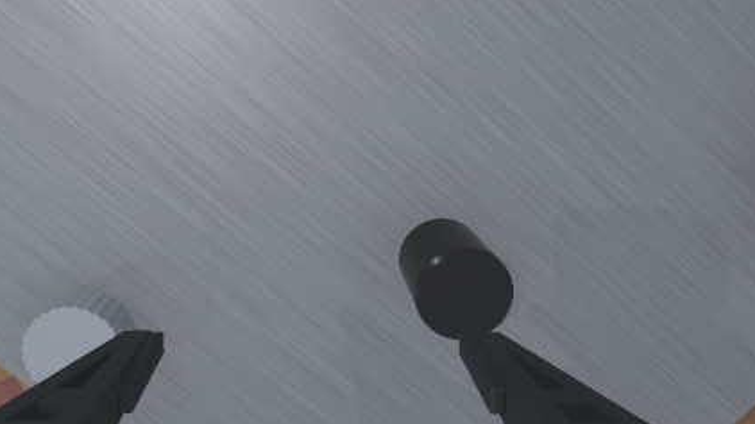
**distance from fingertips to the cylinder?**
~102 millimetres

**What side-to-side motion aligns the claw with the cap?**
Left: 90 millimetres

**How much more must the gripper move forward for its fingers to be level with the cap?**
~111 millimetres

**distance left right from fingers to the spot at 526,212?**
Right: 85 millimetres

